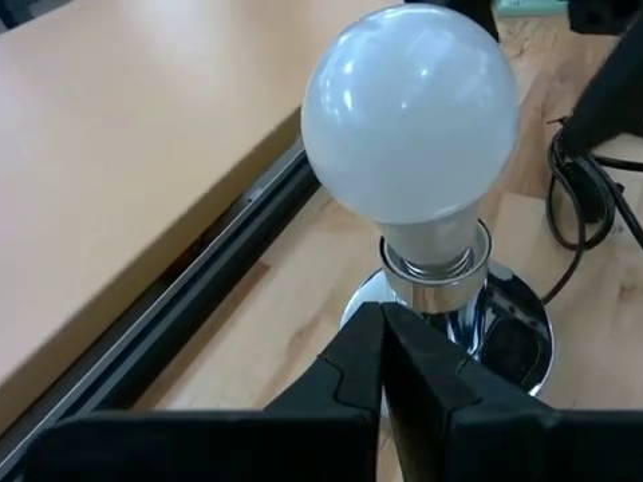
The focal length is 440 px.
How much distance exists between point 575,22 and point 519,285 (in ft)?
0.390

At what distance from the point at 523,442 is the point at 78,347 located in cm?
28.5

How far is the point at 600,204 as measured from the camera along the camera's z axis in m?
0.241

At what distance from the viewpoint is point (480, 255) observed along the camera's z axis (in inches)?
5.67

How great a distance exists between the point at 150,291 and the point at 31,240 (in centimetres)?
11.5

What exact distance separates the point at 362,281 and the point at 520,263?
0.089 m

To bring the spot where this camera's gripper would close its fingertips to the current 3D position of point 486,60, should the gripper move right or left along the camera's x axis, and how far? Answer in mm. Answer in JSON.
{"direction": "right", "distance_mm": 21}

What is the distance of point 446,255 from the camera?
0.129 metres

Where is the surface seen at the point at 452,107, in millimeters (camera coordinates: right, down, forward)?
(28, -28, 91)

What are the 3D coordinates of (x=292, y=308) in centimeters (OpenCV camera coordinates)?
(-1.6, 3.8, 24.8)

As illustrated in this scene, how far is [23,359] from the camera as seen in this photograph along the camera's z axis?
253mm

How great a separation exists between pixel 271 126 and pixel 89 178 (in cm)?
16.3

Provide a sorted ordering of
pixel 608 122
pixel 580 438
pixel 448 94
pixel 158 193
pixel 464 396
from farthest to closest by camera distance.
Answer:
pixel 158 193
pixel 608 122
pixel 448 94
pixel 464 396
pixel 580 438

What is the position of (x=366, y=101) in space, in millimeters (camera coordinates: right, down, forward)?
(10, -30, 94)

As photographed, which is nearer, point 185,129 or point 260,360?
point 260,360

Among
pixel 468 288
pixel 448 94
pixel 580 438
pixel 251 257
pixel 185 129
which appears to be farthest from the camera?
pixel 185 129

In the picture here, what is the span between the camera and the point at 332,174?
0.340 ft

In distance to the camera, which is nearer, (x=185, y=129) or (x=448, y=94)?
(x=448, y=94)

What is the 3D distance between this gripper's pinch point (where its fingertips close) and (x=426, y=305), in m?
0.045

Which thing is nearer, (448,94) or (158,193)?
(448,94)

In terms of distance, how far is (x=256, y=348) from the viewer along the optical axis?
23.4cm

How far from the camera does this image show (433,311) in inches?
5.99

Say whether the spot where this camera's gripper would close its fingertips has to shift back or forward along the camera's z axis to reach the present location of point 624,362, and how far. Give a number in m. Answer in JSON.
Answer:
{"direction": "forward", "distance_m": 0.078}

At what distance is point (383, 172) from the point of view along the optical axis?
9.8 centimetres

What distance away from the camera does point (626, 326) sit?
198 millimetres

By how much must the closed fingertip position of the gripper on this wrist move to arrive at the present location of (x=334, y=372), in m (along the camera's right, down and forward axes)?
(-0.013, 0.000, -0.042)

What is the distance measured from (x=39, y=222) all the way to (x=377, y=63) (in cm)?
34.6
